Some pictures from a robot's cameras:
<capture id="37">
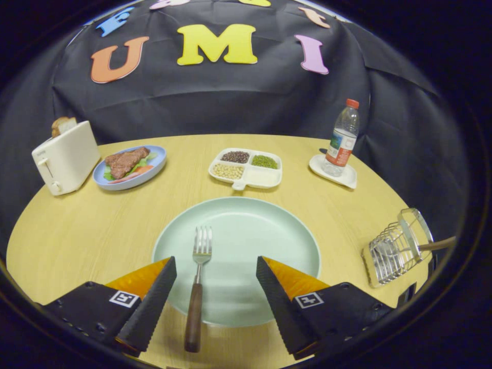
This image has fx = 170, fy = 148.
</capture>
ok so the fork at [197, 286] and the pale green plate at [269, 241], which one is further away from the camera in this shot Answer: The pale green plate
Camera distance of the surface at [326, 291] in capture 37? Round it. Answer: 7 cm
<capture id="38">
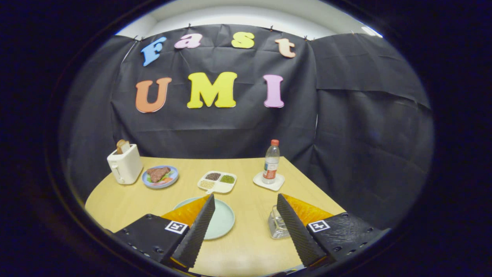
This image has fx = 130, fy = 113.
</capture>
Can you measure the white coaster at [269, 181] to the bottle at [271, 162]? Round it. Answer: 12 cm
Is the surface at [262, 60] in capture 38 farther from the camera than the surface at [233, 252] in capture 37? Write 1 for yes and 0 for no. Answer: 1
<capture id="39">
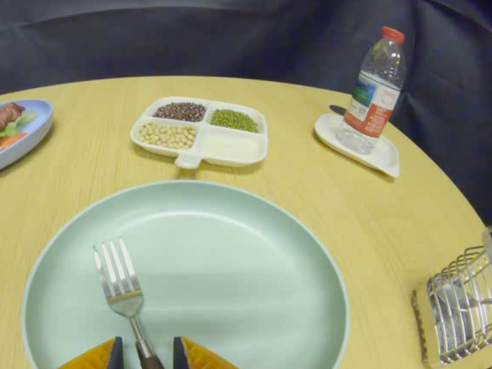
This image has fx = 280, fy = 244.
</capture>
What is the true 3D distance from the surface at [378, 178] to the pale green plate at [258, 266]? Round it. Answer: 27 cm
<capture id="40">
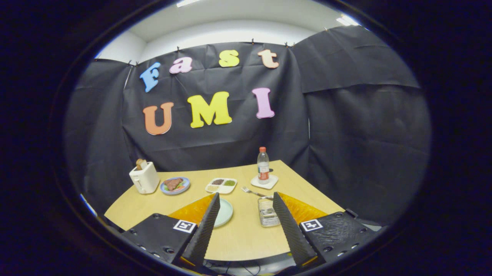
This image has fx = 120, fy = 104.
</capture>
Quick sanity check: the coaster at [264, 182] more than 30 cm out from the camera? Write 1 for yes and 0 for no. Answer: 1
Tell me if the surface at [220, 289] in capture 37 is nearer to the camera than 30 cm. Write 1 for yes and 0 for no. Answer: 1
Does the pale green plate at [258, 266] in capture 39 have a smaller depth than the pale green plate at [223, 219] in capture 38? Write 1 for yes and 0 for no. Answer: 1
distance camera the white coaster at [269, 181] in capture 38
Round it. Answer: 54 cm
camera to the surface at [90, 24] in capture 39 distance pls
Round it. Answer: 49 cm
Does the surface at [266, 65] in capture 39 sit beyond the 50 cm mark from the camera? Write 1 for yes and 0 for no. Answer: 1
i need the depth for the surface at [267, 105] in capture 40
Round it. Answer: 105 cm
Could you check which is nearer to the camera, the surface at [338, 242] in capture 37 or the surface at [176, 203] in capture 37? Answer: The surface at [338, 242] in capture 37
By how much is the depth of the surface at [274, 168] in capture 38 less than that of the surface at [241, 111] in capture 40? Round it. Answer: 51 cm
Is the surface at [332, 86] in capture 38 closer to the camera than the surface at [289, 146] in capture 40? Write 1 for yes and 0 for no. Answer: 1
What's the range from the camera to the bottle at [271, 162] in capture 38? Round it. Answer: 51 cm
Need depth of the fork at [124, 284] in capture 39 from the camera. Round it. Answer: 16 cm
